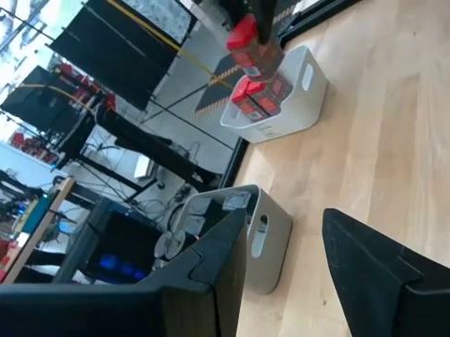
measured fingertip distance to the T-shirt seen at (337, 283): T-shirt not visible
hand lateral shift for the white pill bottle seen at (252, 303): can't see any white pill bottle
